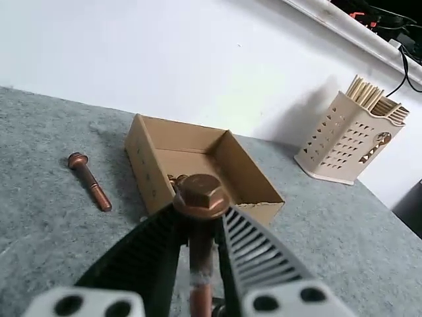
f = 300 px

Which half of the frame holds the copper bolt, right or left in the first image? Left
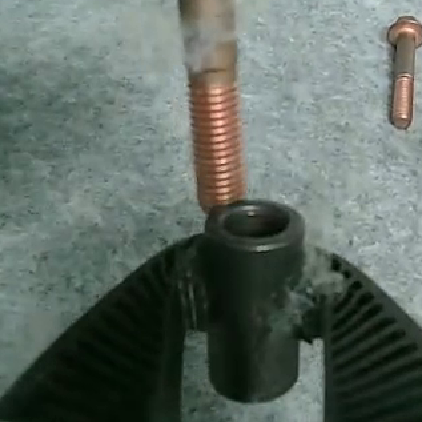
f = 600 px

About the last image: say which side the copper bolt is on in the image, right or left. Right
